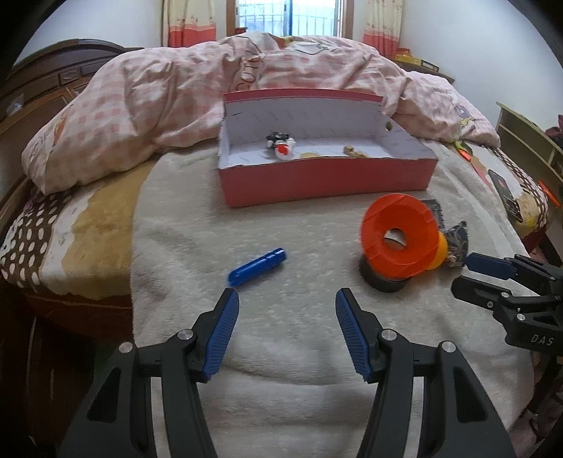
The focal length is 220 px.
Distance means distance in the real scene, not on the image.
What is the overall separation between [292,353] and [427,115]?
52.9 cm

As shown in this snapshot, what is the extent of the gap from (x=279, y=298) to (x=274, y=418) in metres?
0.09

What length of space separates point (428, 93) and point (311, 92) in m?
0.35

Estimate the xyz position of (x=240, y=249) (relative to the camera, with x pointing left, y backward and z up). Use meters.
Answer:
(0.041, -0.191, -0.012)

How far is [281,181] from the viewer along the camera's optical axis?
212mm

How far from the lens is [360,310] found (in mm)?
94

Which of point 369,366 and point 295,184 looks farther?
point 295,184

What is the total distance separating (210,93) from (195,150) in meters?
0.11

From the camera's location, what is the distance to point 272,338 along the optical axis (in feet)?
0.46

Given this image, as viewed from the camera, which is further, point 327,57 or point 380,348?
point 327,57

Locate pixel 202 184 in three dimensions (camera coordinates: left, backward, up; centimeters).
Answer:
(10.6, -25.7, 6.6)

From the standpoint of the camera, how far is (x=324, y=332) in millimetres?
143

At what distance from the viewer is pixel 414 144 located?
268 mm

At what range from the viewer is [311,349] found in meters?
0.13

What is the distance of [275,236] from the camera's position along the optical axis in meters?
0.20

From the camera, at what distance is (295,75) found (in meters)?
0.32

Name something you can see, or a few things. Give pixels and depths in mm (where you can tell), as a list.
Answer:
- red open box [327, 180]: 222 mm
- blue peg [257, 270]: 165 mm
- orange funnel-shaped ring [399, 240]
- round wooden disc [310, 155]
- pink checked duvet [176, 99]: 294 mm

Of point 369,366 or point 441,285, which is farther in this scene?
point 441,285
